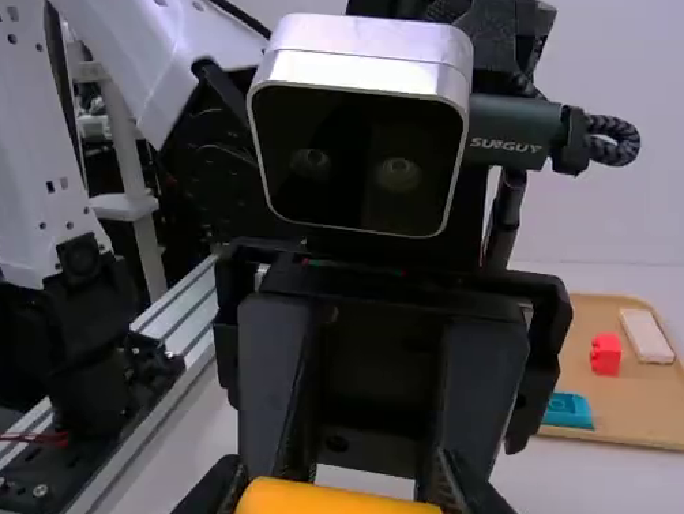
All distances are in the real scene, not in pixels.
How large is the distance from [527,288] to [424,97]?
75mm

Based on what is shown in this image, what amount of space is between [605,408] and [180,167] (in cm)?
45.1

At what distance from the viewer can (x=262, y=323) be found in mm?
134

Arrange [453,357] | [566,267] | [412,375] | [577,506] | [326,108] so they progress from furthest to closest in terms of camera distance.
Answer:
[566,267] → [577,506] → [412,375] → [453,357] → [326,108]

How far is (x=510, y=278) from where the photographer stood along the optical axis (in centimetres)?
15.1

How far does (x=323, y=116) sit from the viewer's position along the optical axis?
10.5cm

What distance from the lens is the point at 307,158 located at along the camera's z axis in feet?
0.376

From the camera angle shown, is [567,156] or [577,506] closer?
[567,156]

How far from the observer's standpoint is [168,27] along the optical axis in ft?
0.778

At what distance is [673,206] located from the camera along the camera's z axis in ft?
2.435

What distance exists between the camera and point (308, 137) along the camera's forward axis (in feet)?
0.361

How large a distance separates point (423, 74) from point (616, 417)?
48.8 cm

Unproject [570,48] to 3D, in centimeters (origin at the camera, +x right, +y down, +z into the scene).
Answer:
(29.2, -26.6, 69.3)

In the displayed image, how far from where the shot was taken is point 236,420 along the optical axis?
20.54 inches

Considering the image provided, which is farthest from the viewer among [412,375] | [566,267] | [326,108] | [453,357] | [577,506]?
[566,267]

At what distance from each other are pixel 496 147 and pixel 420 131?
0.022m

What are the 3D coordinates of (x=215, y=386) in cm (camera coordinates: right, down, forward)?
(-13.8, 14.2, 57.9)

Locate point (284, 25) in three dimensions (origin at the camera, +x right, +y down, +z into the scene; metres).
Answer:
(-0.012, -0.047, 0.110)

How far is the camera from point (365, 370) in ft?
0.499

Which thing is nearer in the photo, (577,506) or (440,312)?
(440,312)

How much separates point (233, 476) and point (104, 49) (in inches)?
9.36

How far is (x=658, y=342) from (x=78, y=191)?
22.84 inches
